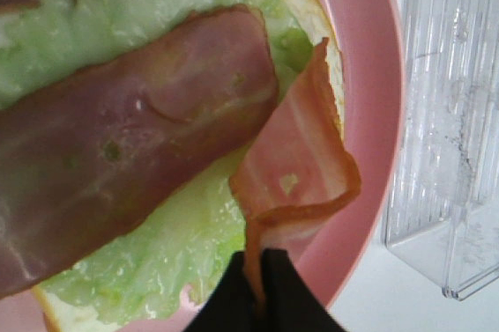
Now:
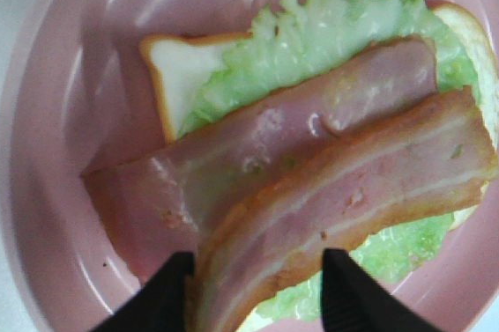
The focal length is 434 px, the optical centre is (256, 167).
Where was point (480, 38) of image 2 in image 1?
[315, 9]
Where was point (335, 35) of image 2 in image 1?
[149, 5]
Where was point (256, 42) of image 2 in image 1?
[48, 13]
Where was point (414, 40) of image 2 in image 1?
[240, 11]
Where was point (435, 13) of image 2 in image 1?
out of view
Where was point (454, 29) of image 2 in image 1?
[285, 0]
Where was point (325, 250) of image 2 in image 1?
on the gripper
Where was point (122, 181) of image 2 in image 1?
out of view
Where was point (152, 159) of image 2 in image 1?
out of view
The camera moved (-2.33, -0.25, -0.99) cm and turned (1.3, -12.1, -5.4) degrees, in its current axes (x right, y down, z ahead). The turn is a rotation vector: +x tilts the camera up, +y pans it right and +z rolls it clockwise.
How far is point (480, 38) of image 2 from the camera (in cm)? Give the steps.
In image 1: (315, 9)
Lens distortion: small
With the camera's turn undone = (315, 9) rotated by (-1.3, 12.1, 5.4) degrees = (427, 22)
Disparity in x = 427 − 480 = -53 px
Pixels from centre = 427 − 256 = 171 px
Depth = (focal length × move right − pixels from centre × move ahead) / disparity = (434 × (-2.33) − 171 × (-0.99)) / (-53) = (-1011.22 − (-169.29)) / (-53) = -841.93 / (-53) = 15.9 cm
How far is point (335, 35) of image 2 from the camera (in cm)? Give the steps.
In image 1: (149, 5)
Lens distortion: small
With the camera's turn undone = (149, 5) rotated by (-1.3, 12.1, 5.4) degrees = (258, 15)
Disparity in x = 258 − 335 = -77 px
Pixels from centre = 258 − 256 = 2 px
Depth = (focal length × move right − pixels from centre × move ahead) / disparity = (434 × (-2.33) − 2 × (-0.99)) / (-77) = (-1011.22 − (-1.98)) / (-77) = -1009.24 / (-77) = 13.1 cm
